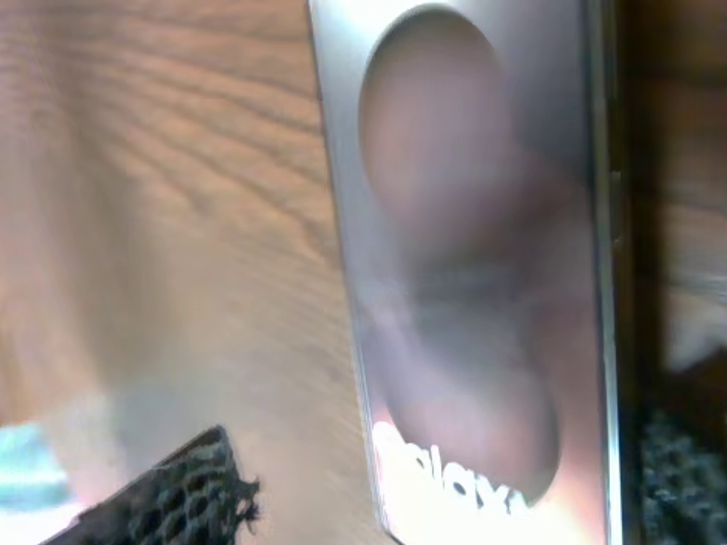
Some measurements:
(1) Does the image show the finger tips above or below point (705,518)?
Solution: In the image, the finger tips are above point (705,518).
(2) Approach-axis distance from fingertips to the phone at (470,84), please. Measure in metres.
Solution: 0.021 metres more.
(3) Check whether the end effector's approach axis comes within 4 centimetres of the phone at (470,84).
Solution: No.
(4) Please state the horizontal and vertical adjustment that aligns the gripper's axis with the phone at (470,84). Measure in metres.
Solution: You'd move 0.009 metres right and 0.065 metres up.
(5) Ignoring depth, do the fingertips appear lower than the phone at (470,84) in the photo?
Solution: Yes.
